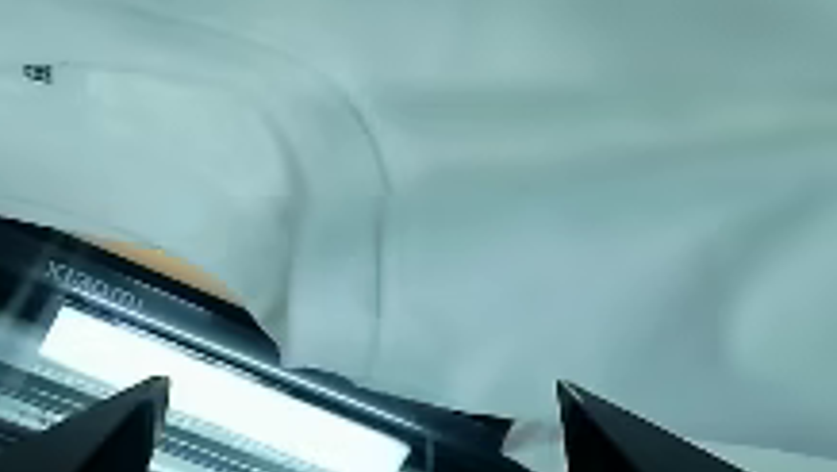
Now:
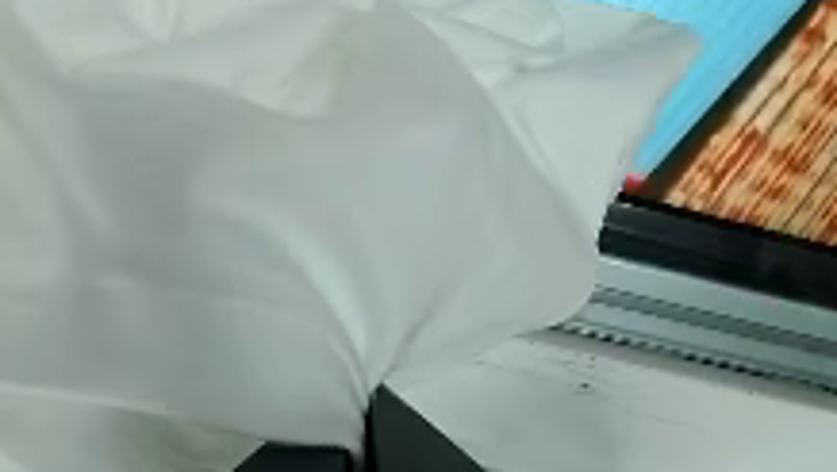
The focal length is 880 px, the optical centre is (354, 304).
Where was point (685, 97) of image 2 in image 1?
out of view
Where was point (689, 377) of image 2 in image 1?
out of view
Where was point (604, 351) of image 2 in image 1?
out of view
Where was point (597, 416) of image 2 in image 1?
out of view
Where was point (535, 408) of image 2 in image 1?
out of view
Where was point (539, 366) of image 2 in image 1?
out of view
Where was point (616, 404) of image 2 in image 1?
out of view
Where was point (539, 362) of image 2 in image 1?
out of view
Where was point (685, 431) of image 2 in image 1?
out of view
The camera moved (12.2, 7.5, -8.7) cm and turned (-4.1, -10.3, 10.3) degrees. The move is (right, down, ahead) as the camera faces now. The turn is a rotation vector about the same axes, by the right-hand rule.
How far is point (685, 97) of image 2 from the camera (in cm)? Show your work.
Same point in image 1: out of view, so can't triangulate
Depth ≈ 32.9 cm
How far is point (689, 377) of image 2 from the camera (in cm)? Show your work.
Same point in image 1: out of view, so can't triangulate
Depth ≈ 39.0 cm
